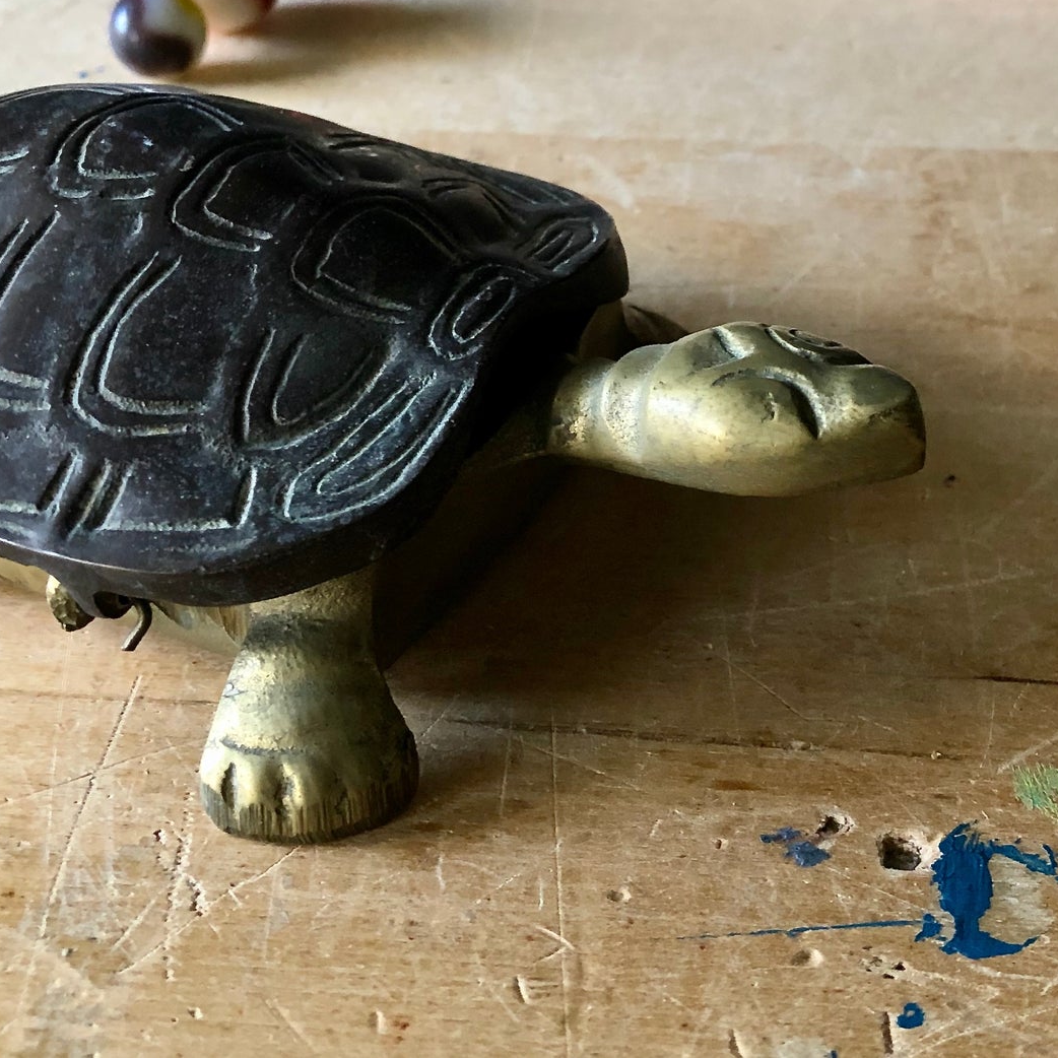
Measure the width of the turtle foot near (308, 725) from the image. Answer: 27 mm
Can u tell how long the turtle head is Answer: 37 mm
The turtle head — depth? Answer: 248 mm
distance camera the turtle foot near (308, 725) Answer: 251 mm
